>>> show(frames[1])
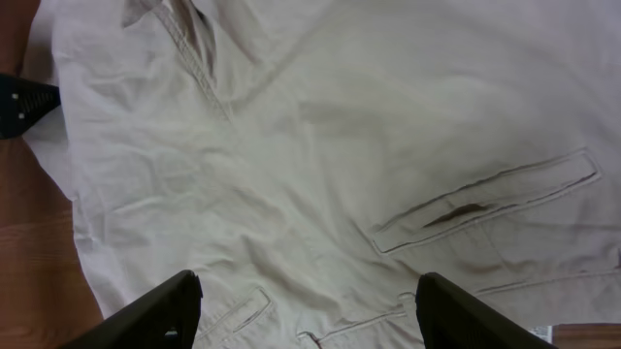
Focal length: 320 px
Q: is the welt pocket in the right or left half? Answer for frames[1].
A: right
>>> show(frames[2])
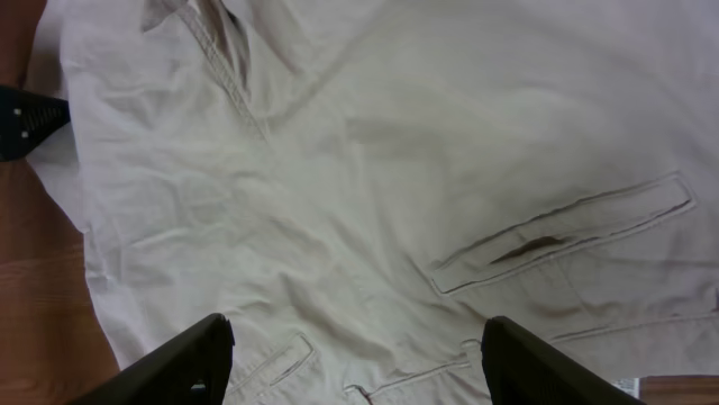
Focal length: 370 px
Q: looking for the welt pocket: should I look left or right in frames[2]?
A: right
